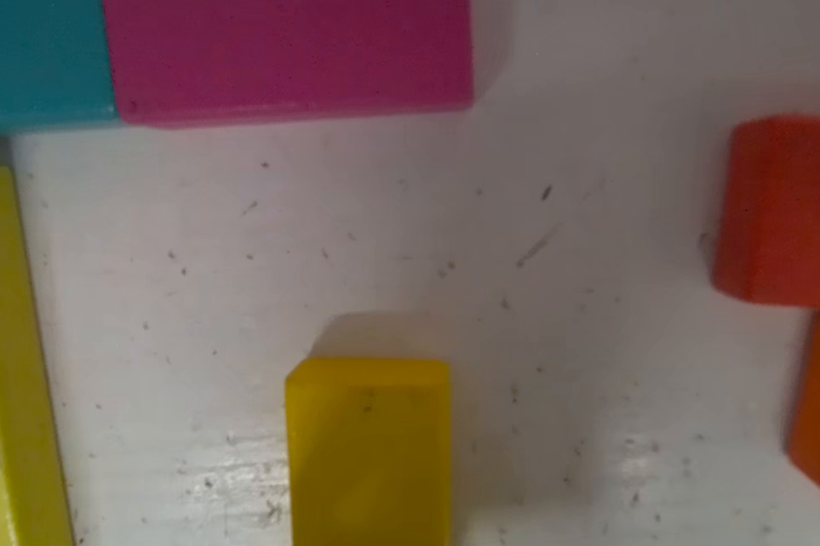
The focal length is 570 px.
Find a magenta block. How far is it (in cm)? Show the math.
Pixel: (290, 15)
Endpoints: (106, 29), (469, 3)
Size in pixels = √((469 − 106)² + (29 − 3)²) = 364 px
Actual size ≈ 5.9 cm
Distance = focal length × actual size / size in pixels = 570 × 5.9 / 364 = 9.2 cm
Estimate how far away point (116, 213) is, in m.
0.113
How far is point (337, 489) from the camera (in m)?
0.103
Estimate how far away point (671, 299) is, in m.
0.112
